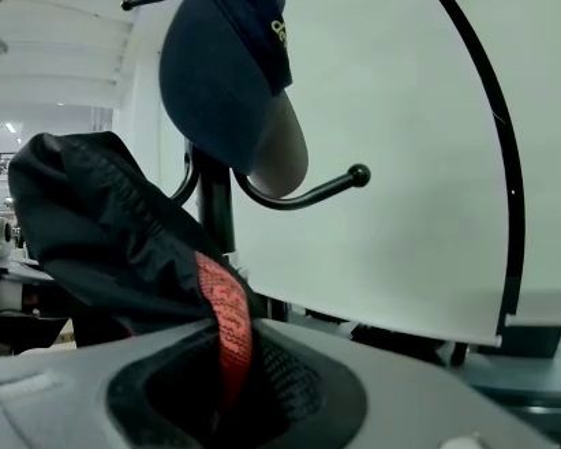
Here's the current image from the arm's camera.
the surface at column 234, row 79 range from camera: 0.118 metres
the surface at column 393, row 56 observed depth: 0.363 metres
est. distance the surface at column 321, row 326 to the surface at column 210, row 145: 1.193 metres
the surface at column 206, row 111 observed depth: 0.115 metres
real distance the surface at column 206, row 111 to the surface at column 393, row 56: 0.494 metres
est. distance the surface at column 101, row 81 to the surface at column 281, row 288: 3.180 metres
